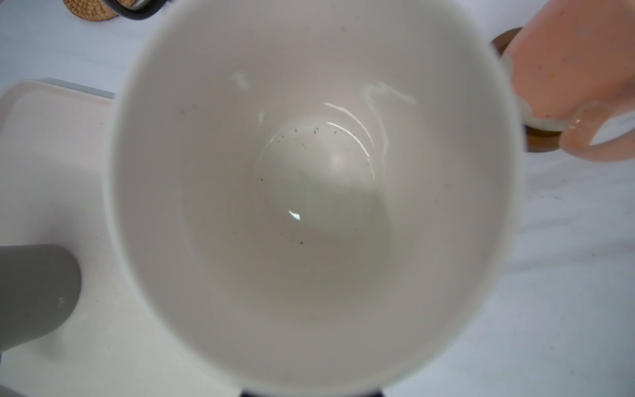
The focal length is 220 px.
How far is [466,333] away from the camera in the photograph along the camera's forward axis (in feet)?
0.588

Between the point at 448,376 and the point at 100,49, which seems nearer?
the point at 448,376

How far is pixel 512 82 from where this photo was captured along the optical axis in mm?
172

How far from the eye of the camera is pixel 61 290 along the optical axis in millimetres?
191

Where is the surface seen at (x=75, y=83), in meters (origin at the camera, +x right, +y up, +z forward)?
(-0.259, 0.108, 0.246)

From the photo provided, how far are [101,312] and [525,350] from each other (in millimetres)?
360

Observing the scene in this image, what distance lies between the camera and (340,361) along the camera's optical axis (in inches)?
2.48

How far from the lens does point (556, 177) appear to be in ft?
0.632

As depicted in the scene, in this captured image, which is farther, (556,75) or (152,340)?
(152,340)

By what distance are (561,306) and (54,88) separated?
0.516 m

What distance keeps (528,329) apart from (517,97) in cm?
17.2

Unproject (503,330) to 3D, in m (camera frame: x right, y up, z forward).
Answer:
(0.156, -0.108, 0.178)

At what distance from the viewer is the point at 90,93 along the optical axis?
0.241 meters

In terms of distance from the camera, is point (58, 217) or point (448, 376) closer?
point (448, 376)

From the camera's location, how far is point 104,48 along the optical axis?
0.821ft

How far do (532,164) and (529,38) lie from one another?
9.8 centimetres

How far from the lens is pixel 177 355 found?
0.628 feet

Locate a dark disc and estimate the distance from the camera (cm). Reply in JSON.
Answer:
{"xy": [537, 139], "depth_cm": 19.0}
